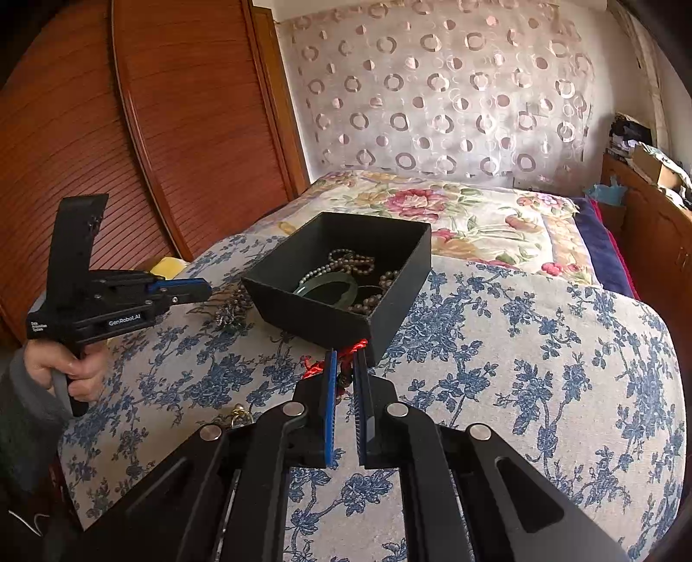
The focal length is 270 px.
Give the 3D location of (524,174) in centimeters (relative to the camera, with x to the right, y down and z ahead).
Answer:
(129.9, -84.5, 146.8)

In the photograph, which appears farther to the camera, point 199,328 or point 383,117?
point 383,117

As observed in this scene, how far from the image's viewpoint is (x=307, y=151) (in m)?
2.129

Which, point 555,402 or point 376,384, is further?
point 555,402

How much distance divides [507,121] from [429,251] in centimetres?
185.9

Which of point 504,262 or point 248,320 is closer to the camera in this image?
point 248,320

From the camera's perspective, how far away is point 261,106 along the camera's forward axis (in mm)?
1006

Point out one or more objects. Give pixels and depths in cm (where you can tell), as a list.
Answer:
- black open box [303,309]: 19.0 cm
- wooden wardrobe [130,130]
- green bangle [331,288]
- red cord bracelet [346,368]
- comb [232,309]: 27.9 cm

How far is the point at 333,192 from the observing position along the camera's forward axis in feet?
3.928

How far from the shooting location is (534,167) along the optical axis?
138.7cm

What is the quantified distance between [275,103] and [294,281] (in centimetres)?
124.5

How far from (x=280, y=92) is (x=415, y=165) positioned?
1.253 m

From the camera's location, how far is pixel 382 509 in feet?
0.374

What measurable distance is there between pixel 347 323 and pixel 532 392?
5.67 inches

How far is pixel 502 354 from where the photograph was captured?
0.575 ft

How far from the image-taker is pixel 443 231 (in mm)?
847

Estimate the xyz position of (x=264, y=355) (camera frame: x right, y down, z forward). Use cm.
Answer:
(-7.0, 5.6, 22.3)

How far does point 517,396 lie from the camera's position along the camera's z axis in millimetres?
147
